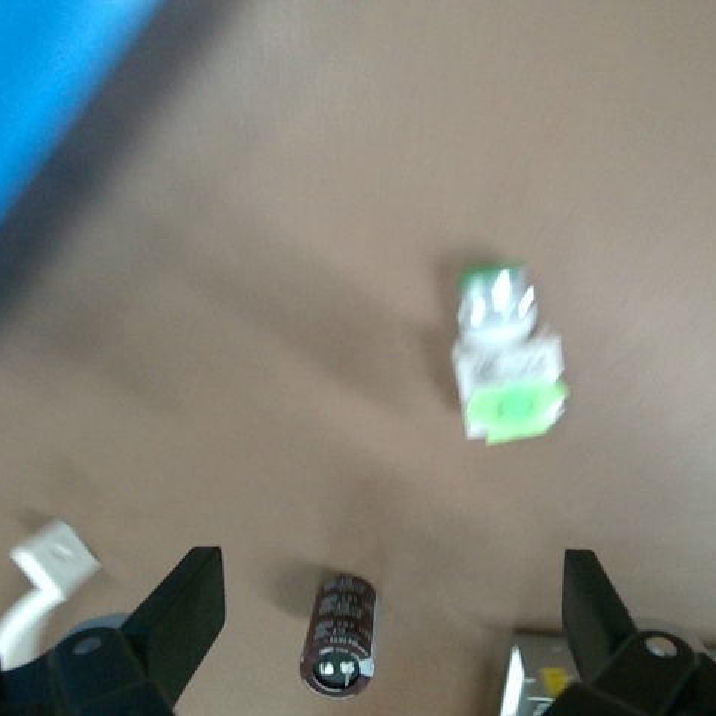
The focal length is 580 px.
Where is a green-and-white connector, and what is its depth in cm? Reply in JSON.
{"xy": [507, 372], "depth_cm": 20.9}
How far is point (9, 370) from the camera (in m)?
0.235
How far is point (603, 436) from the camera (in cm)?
25.1
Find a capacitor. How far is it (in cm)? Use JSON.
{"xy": [339, 634], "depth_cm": 23.1}
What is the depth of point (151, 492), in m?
0.251
